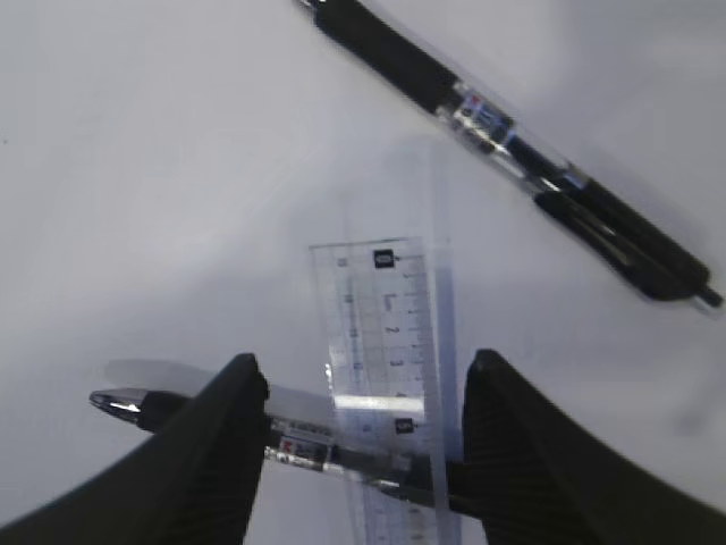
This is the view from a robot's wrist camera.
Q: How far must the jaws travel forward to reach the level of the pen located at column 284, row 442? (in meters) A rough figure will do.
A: 0.03 m in the pointing direction.
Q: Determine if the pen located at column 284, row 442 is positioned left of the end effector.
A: yep
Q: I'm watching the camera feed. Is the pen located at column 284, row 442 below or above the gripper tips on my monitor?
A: The pen located at column 284, row 442 appears below the gripper tips in the image.
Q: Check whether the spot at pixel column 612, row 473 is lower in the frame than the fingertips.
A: Yep.
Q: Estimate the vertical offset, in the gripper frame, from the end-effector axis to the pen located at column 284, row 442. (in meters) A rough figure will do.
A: It's 0.05 m down.
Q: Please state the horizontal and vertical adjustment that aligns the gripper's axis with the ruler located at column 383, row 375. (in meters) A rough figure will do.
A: You'd move 0.01 m right and 0.02 m down.
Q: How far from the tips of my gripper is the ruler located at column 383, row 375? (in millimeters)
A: Roughly 34 mm.
